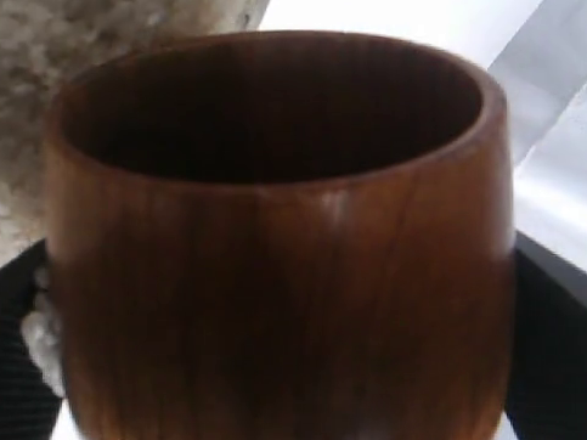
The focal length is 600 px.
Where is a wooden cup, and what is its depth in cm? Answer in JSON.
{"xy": [280, 238], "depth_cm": 6.6}
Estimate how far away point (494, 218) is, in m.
0.082
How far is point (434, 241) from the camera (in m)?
0.073
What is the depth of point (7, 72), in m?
0.109
